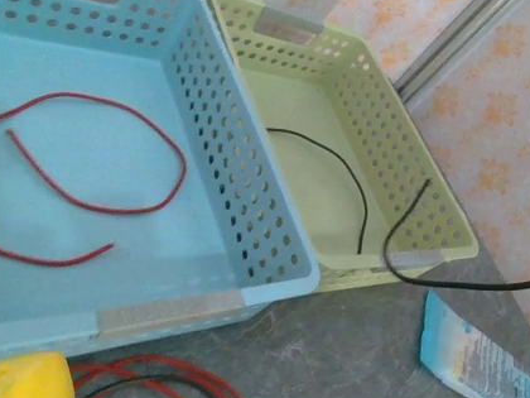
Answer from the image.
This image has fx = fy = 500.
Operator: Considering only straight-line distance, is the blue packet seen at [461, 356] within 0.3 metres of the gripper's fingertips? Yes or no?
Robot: No.
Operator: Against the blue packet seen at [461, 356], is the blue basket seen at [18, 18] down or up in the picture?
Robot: Up.
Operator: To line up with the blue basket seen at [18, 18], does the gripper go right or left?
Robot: Left.
